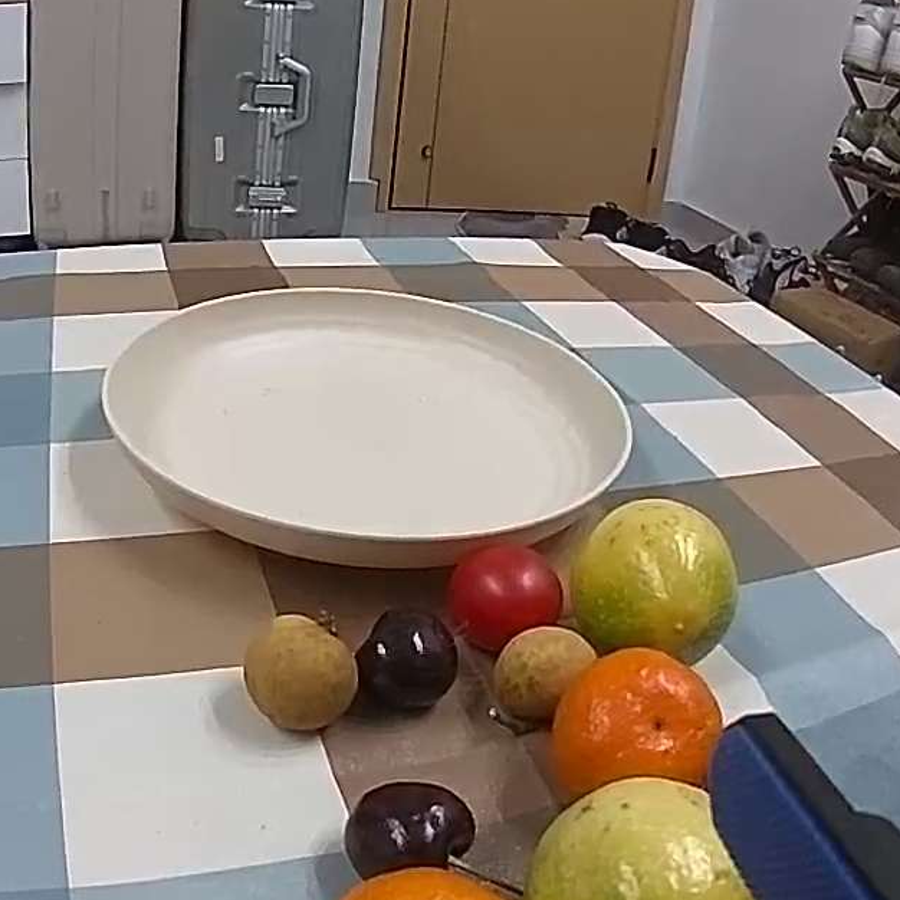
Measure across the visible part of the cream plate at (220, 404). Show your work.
Actual size ≈ 21.2 cm
Edge pixels: (109, 428), (631, 428)
Size in pixels = 631 − 109 = 522 px
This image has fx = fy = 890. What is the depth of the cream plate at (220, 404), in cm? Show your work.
Depth = focal length × actual size ÷ size in pixels = 890 × 21.2 ÷ 522 = 36.1 cm
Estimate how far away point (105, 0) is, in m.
1.589
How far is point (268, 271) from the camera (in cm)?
57.8
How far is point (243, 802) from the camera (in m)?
0.222
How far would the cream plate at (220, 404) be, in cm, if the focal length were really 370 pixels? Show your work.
Depth = focal length × actual size ÷ size in pixels = 370 × 21.2 ÷ 522 = 15.0 cm
